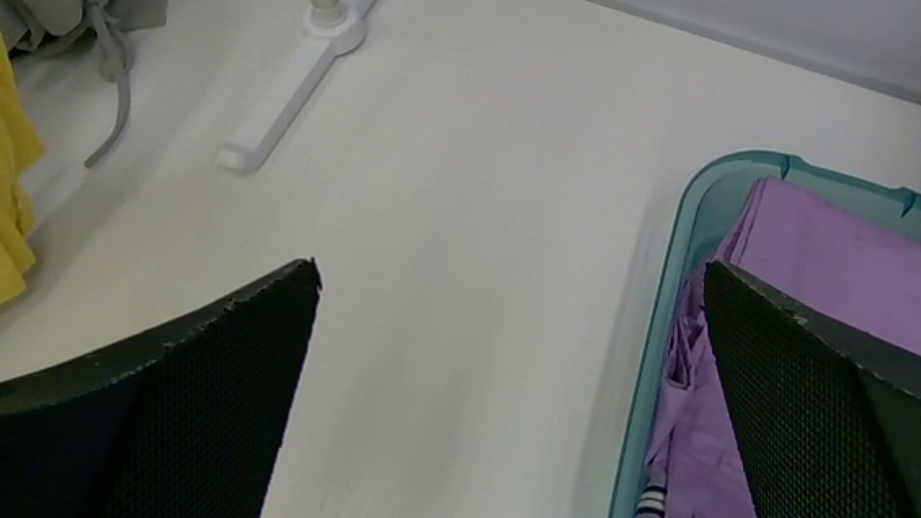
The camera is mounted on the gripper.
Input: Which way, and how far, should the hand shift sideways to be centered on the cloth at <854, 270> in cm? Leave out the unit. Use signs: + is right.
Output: +24.0
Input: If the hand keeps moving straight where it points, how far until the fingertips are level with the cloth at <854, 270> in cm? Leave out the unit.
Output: 16.2
